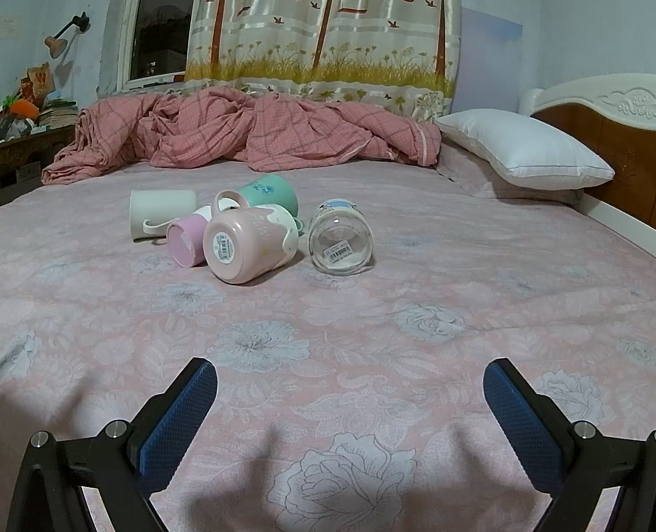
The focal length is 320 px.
Relative to the camera, the white mug @ column 162, row 214 is deeper than the surface at column 448, row 436 by twenty-seven centimetres.
Looking through the camera, the surface at column 205, row 401 is about ten centimetres away.
The vector from the white mug @ column 162, row 214 to the surface at column 448, row 436 has a length of forty-seven centimetres.
From the surface at column 382, row 374 to the surface at column 376, row 205 it is fifty centimetres.
Along the camera's viewing axis, the surface at column 376, row 205 is sixty-eight centimetres out.
Out of the surface at column 444, row 199 and the surface at column 190, row 369, the one further from the camera is the surface at column 444, row 199.
